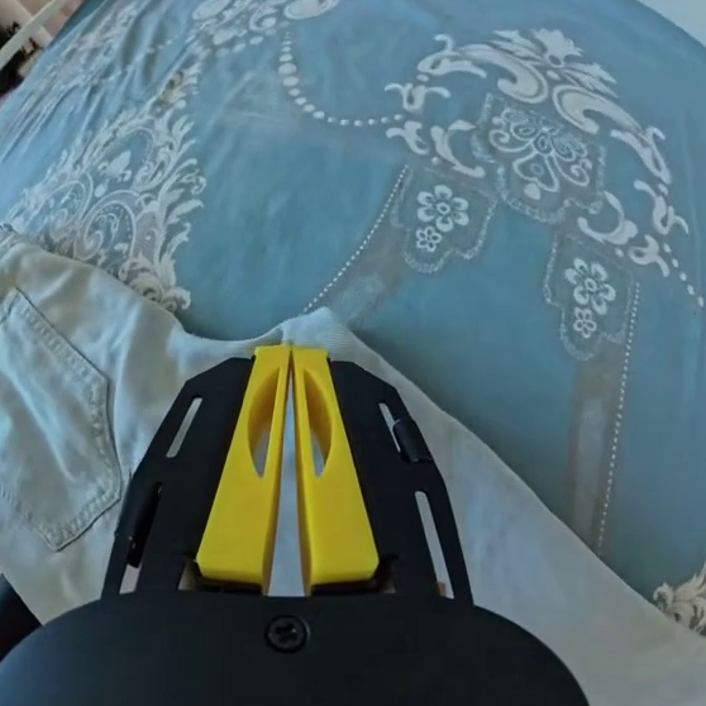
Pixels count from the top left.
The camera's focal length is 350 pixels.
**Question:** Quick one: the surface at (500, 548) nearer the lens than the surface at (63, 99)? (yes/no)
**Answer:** yes

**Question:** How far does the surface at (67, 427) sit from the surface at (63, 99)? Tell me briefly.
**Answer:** Close to 74.4 centimeters.

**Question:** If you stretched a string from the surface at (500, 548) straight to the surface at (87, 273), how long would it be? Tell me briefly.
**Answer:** Looks like 46.9 centimeters.

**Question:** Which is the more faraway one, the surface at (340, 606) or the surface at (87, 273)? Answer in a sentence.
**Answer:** The surface at (87, 273) is the farther one.

